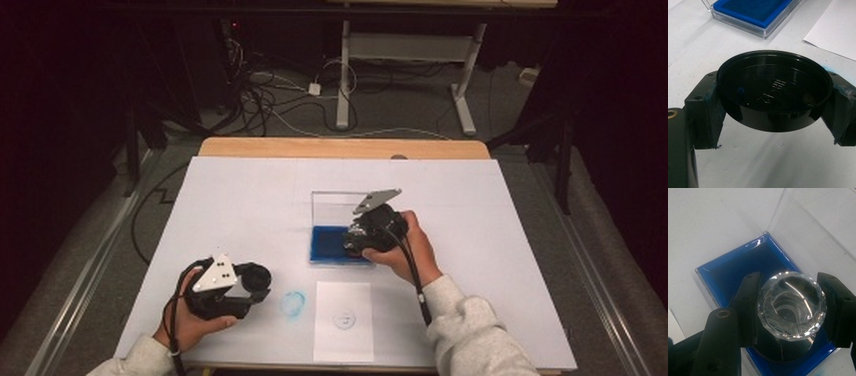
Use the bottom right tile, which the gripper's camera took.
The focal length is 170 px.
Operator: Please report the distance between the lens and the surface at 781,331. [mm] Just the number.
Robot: 83
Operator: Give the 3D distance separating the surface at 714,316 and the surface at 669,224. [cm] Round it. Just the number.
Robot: 19
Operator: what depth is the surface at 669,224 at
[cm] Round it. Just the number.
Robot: 21
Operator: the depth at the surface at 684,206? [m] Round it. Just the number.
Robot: 0.23
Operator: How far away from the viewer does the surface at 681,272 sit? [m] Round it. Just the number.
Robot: 0.19
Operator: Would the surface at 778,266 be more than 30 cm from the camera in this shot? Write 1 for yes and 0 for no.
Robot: 0
